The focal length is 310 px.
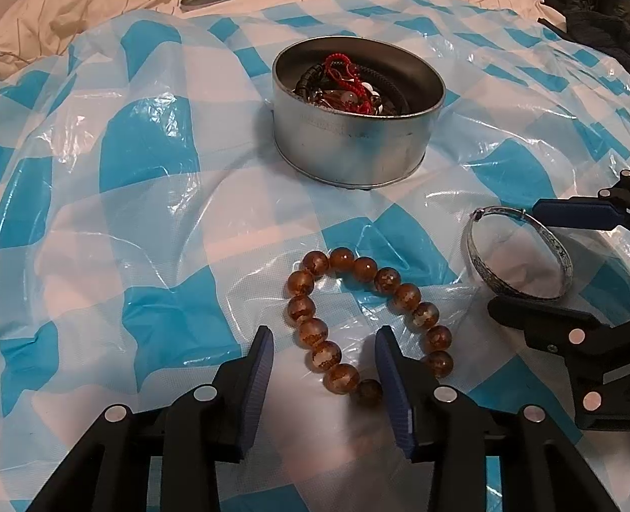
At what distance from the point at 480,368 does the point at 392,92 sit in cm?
17.2

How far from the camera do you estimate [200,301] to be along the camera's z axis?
131 millimetres

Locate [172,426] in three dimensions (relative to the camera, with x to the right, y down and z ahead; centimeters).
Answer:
(-3.6, 4.3, 6.3)

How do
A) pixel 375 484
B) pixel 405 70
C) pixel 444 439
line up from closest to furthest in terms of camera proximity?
pixel 444 439, pixel 375 484, pixel 405 70

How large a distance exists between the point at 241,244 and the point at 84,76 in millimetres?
206

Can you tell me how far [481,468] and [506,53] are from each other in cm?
43.8

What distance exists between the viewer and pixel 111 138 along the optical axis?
0.137 m

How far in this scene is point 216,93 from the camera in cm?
17.0

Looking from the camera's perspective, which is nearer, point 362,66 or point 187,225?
point 187,225

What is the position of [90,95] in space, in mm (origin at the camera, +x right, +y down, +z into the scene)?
(-162, -114, 156)

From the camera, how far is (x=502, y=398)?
0.103 meters

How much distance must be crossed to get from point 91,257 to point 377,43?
0.215 meters

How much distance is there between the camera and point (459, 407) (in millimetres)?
68

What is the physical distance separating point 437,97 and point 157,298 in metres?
0.181

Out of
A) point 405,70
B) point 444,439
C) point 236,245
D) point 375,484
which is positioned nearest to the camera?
point 444,439

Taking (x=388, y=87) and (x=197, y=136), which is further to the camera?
(x=388, y=87)

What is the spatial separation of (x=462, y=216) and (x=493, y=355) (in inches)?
2.89

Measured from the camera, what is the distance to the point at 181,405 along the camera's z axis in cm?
7.1

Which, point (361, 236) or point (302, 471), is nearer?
point (302, 471)

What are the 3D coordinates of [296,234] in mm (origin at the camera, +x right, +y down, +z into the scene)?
(-9, -10, 148)

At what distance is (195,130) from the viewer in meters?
0.157

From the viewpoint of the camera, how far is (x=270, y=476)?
0.080 metres

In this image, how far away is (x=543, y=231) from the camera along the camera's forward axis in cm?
14.5
